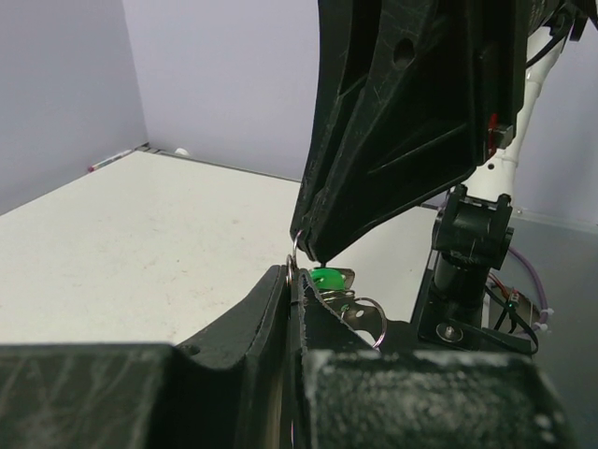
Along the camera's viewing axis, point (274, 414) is 0.099 m out.
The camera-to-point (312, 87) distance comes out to 0.792 m.
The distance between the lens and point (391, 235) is 0.660 m.
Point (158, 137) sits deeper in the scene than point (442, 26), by 0.894 m.
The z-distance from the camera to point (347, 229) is 0.159 m.
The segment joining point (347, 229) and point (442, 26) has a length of 0.077 m.
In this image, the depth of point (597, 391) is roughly 0.410 m.
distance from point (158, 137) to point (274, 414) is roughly 1.022 m
